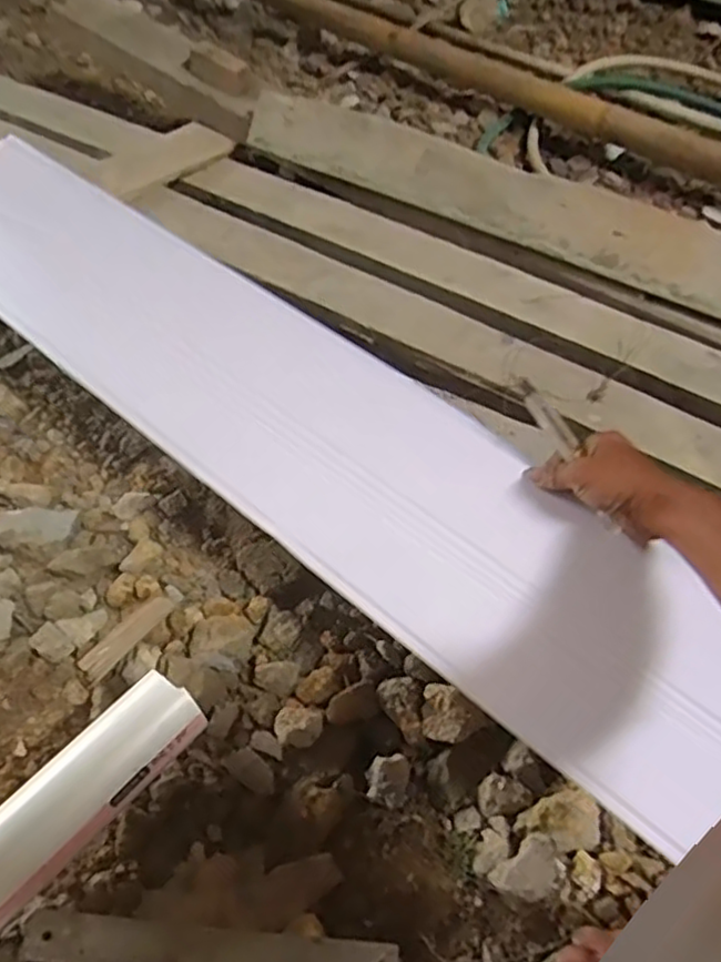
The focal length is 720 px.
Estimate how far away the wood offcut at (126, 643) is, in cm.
76.9
